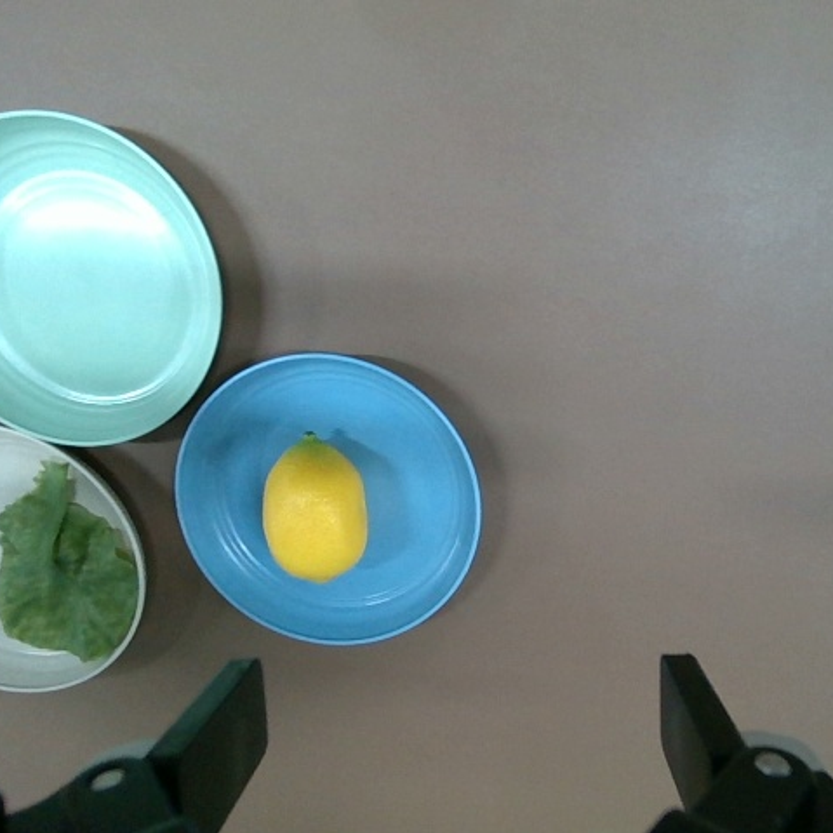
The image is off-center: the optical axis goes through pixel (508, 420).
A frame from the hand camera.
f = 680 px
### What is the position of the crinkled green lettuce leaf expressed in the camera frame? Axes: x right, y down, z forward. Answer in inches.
[-12.2, 4.7, 18.4]

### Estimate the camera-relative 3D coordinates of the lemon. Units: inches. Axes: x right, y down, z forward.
[-4.4, 2.1, 15.2]

